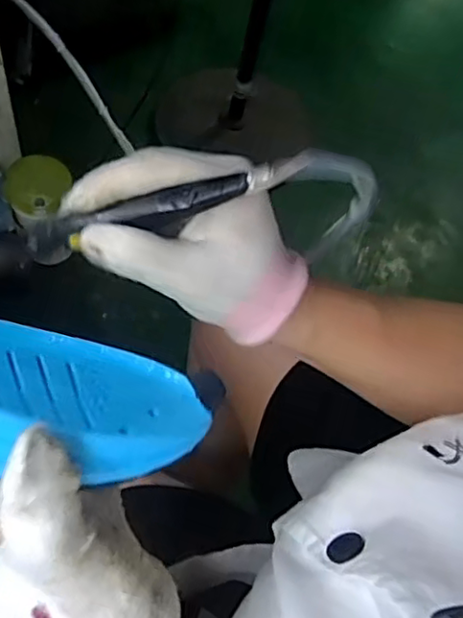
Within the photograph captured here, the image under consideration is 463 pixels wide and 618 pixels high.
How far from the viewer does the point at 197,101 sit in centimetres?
159.6

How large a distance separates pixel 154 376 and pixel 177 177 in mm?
96

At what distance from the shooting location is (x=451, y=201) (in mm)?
1726

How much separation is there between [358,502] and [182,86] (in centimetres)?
145.7

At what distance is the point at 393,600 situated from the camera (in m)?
0.24

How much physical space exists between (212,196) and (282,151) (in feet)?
4.75

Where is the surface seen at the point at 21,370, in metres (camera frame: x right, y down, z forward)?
(-0.094, 0.027, 0.267)

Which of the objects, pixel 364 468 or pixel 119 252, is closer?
pixel 119 252

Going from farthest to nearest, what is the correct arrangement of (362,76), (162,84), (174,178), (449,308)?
(362,76), (162,84), (449,308), (174,178)

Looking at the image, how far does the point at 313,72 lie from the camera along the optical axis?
173.9cm

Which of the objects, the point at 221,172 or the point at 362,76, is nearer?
the point at 221,172

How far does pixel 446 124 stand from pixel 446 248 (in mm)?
392

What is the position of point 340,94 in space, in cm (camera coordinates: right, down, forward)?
(29.4, -60.0, 174.3)

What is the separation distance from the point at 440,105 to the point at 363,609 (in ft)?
5.79

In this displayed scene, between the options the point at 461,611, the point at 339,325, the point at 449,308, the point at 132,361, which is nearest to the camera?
the point at 461,611

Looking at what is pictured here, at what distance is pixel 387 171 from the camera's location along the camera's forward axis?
67.09 inches

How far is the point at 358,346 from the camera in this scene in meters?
0.34

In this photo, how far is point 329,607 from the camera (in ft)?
0.88

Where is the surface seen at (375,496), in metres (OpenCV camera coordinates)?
(0.065, 0.087, 0.309)

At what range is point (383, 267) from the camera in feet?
4.83

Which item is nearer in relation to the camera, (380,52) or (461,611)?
(461,611)

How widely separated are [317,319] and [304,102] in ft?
4.95

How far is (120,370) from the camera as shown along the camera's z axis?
0.29 metres
